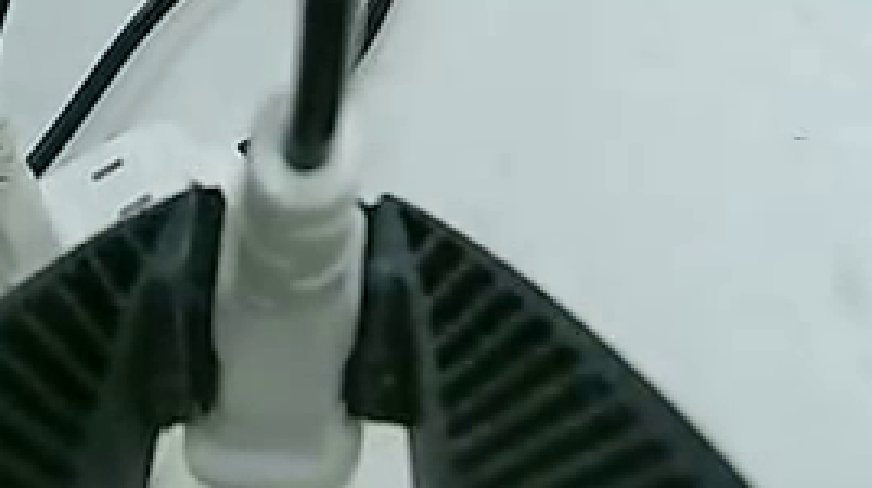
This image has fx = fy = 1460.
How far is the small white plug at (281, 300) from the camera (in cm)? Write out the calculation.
Real size: about 1.1 cm
Edges: (221, 289), (355, 315)
Size in pixels = sqrt((355 - 221)^2 + (315 - 289)^2) = 136 px
Distance from the camera = focal length * real size / size in pixels = 1460 * 1.1 / 136 = 11.8 cm
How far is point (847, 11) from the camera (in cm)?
27.9
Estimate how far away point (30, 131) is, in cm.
34.8
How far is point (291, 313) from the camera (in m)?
0.121
